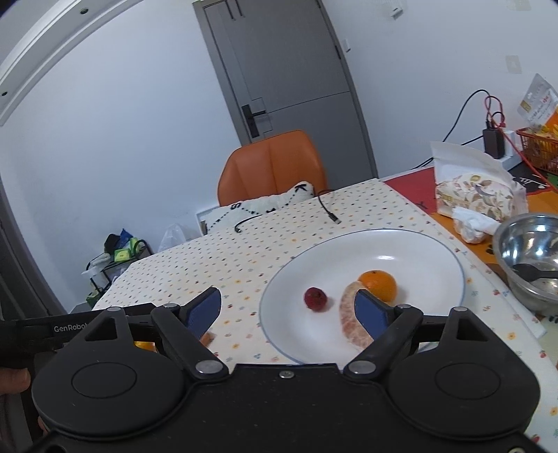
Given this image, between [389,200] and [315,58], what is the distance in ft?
5.008

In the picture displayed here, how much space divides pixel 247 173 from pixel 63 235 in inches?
82.04

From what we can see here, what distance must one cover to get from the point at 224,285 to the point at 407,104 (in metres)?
1.195

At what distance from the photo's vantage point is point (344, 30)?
51.39 inches

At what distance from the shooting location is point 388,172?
1.627 m

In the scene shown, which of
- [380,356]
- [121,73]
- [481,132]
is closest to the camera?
[380,356]

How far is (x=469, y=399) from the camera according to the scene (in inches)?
1.47

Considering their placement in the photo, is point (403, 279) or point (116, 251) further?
point (116, 251)

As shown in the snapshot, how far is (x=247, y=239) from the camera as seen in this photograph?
1.760 ft

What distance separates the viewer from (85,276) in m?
1.680

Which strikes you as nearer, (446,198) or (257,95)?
(446,198)

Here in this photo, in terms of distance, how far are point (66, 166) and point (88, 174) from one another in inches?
10.83

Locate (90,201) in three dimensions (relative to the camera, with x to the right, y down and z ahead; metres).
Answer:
(-1.642, -0.238, 1.718)

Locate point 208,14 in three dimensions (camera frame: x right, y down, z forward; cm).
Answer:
(-55.3, -151.9, 130.0)

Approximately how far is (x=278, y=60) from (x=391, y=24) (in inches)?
34.57

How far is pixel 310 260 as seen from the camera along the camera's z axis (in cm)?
32.4

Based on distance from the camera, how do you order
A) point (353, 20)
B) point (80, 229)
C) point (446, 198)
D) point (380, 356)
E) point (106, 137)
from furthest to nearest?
point (80, 229), point (106, 137), point (353, 20), point (446, 198), point (380, 356)

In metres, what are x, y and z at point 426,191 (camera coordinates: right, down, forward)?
(0.282, -0.078, 0.469)

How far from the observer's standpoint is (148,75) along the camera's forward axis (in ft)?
4.717

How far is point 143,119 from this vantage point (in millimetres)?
1558

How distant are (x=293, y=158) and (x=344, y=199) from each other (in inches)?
19.28

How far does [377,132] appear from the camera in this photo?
1.562m

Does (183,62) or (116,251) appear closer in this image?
(183,62)
